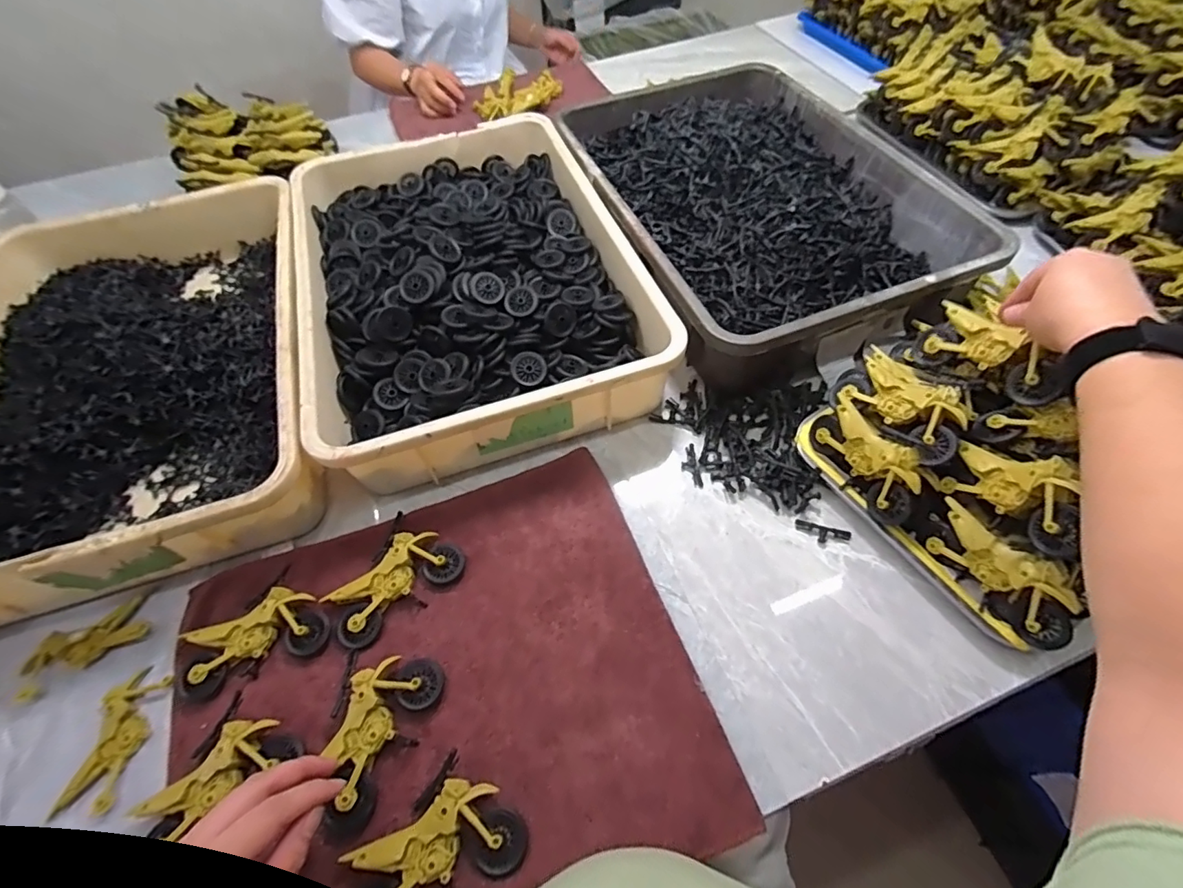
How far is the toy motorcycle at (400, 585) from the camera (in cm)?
46.2
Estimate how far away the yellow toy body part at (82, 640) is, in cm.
45.2
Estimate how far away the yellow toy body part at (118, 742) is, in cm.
41.6
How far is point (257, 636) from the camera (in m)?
0.432
